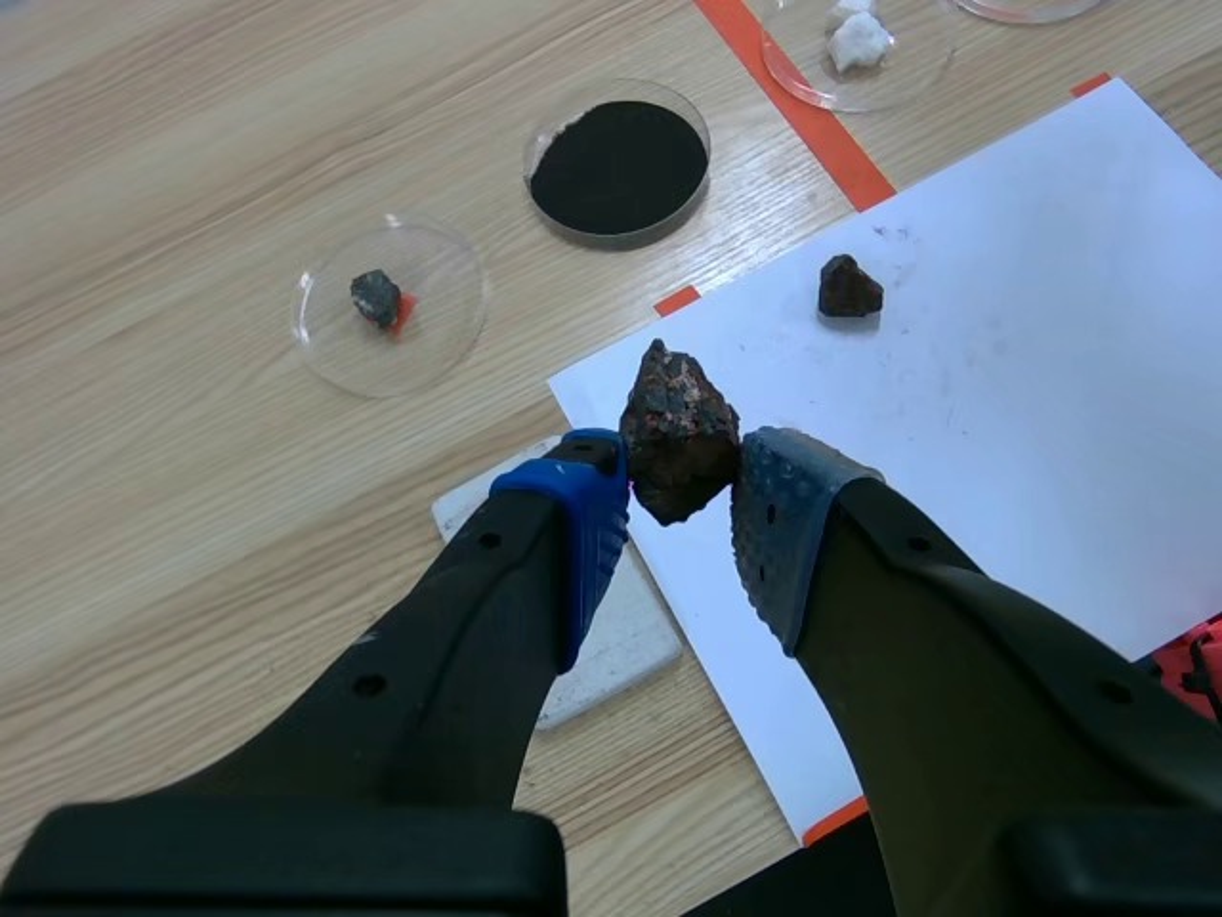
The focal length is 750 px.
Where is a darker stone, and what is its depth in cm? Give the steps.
Position in the image: (375, 295)
Endpoints: (356, 277), (397, 318)
Size in pixels = sqrt((397 - 356)**2 + (318 - 277)**2) = 58 px
Physical size ~ 2.5 cm
Distance = focal length * physical size / size in pixels = 750 * 2.5 / 58 = 32.3 cm
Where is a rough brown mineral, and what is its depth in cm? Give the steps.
Position in the image: (850, 295)
Endpoints: (821, 285), (879, 285)
Size in pixels = 879 - 821 = 58 px
Physical size ~ 2.3 cm
Distance = focal length * physical size / size in pixels = 750 * 2.3 / 58 = 29.7 cm
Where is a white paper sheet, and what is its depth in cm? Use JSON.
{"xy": [1033, 386], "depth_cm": 30.2}
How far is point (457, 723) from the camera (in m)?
0.081
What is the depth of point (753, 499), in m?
0.133
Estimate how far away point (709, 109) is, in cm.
36.1
